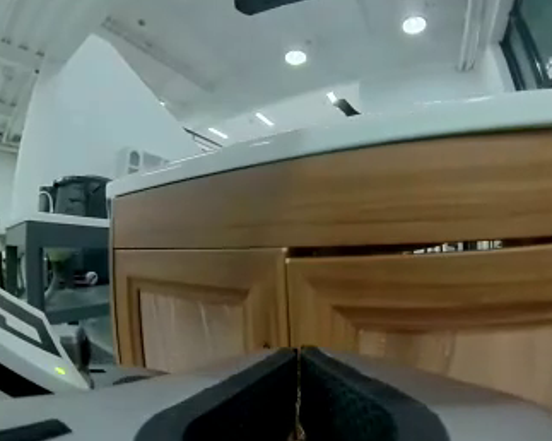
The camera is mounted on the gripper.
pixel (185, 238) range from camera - 25.5 centimetres
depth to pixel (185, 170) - 26.1 centimetres
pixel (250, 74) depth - 673.2 centimetres
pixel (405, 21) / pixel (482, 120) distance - 623.7 centimetres
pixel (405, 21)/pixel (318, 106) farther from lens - Pixel (318, 106)
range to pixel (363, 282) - 16.5 centimetres
